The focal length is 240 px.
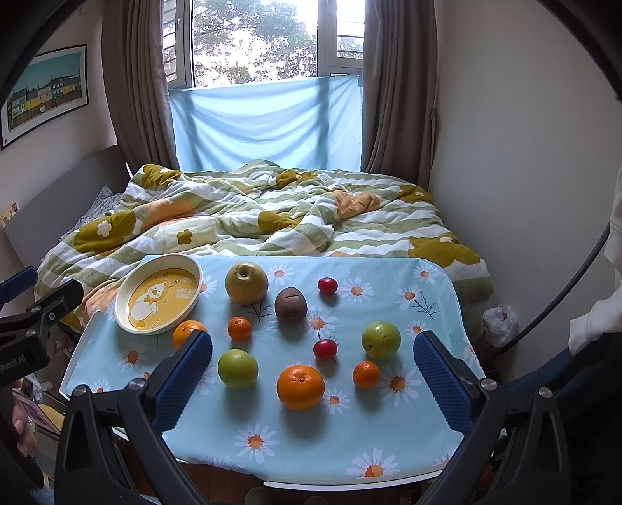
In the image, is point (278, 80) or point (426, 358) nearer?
point (426, 358)

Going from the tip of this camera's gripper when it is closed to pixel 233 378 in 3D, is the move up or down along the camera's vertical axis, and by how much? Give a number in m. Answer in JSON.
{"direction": "down", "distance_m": 0.101}

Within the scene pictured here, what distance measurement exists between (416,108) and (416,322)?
1.336 m

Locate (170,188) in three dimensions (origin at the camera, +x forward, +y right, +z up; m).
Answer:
(0.940, -0.665, 0.362)

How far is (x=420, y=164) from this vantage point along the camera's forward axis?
1271 mm

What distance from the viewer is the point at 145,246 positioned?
0.770m

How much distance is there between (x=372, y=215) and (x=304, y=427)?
857mm

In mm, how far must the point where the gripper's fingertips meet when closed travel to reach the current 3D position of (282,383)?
165

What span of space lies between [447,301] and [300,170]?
3.973 ft

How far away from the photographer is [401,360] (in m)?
0.312

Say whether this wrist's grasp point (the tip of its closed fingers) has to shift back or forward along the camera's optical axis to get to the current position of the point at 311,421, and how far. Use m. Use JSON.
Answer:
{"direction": "forward", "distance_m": 0.122}

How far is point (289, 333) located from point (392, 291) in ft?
0.646

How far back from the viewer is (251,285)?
36.7cm

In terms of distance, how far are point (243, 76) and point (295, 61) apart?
1.150 feet

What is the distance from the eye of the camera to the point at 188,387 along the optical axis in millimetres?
84

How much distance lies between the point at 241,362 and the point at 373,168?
1.428 meters

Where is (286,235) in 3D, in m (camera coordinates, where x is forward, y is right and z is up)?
(0.721, -0.076, 0.090)

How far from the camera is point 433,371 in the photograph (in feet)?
0.293

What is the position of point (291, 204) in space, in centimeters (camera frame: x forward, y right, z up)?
(103.0, -8.9, 26.9)

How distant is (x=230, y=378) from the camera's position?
0.848 ft

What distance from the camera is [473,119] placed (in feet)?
2.403

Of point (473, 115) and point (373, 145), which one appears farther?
point (373, 145)

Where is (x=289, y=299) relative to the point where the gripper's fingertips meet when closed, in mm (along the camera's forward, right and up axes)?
(230, -35, -15)

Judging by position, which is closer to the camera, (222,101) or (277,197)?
(277,197)

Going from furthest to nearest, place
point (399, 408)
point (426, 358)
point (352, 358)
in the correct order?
point (352, 358) → point (399, 408) → point (426, 358)

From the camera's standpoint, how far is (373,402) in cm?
26.8

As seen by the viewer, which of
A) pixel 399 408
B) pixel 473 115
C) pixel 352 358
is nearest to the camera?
pixel 399 408
